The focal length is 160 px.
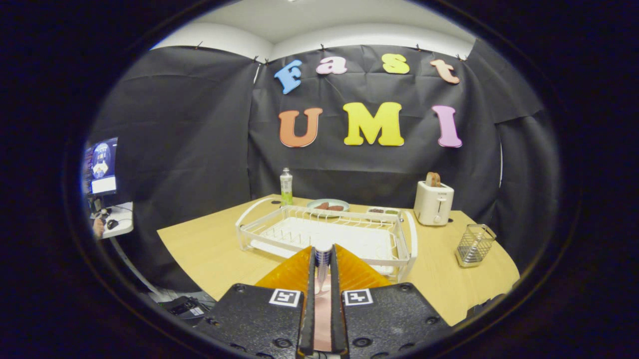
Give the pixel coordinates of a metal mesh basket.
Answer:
(474,244)

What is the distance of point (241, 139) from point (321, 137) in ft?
1.89

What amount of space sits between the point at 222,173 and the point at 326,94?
0.90 metres

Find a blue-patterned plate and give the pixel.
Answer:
[323,264]

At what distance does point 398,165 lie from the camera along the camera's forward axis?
2.677 ft

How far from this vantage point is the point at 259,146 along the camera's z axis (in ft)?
3.36

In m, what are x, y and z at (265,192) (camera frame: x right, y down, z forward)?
(-0.411, 0.074, 1.086)

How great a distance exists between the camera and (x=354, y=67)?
81.7 centimetres

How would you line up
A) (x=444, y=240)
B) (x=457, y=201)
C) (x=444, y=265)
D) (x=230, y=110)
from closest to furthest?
1. (x=444, y=265)
2. (x=444, y=240)
3. (x=457, y=201)
4. (x=230, y=110)

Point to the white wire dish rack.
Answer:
(324, 232)

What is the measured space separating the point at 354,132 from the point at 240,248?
86.0cm

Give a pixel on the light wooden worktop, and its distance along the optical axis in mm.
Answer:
(209, 249), 332 mm

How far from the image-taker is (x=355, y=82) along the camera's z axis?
83.8cm

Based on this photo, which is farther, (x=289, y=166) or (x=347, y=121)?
(x=289, y=166)

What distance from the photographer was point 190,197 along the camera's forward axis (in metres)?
0.69

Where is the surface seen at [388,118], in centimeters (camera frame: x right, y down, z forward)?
(37.2, -43.5, 81.0)

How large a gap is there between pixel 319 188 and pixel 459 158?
0.91 metres

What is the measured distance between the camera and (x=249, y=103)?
3.288 ft

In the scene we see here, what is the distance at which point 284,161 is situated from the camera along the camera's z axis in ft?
3.38

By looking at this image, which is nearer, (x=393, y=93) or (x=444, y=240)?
(x=444, y=240)

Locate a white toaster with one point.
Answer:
[433,202]

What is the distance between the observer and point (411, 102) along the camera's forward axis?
2.446ft
